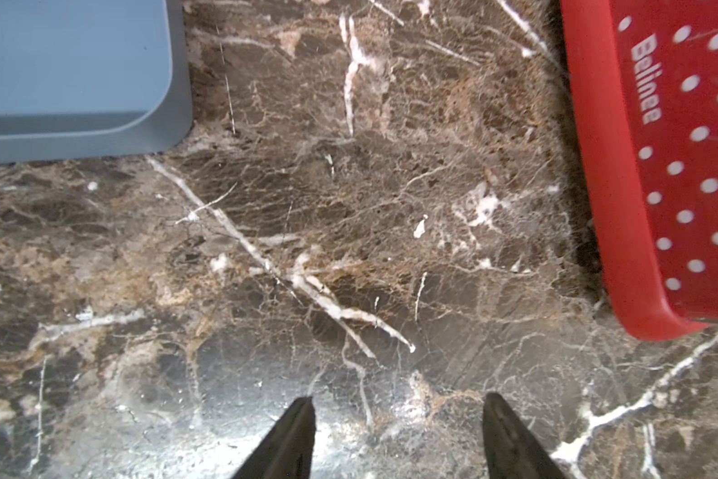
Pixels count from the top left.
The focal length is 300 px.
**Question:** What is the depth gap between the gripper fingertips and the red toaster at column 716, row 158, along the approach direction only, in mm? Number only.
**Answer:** 83

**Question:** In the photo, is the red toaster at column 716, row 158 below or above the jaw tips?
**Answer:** above

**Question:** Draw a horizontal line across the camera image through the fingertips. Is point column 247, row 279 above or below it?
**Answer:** above

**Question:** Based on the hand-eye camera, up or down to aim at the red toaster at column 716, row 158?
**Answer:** up

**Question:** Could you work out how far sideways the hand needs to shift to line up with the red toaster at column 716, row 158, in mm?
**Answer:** 150 to the right

